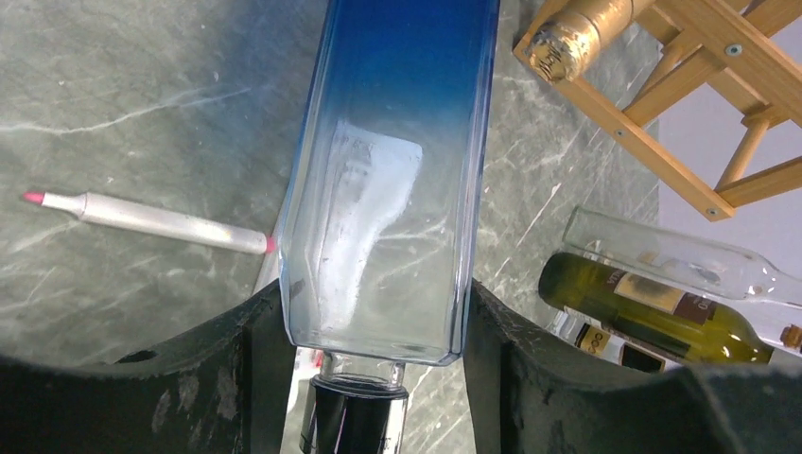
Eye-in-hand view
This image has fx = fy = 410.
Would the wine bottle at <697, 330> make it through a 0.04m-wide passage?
no
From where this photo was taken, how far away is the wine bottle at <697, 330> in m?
around 0.398m
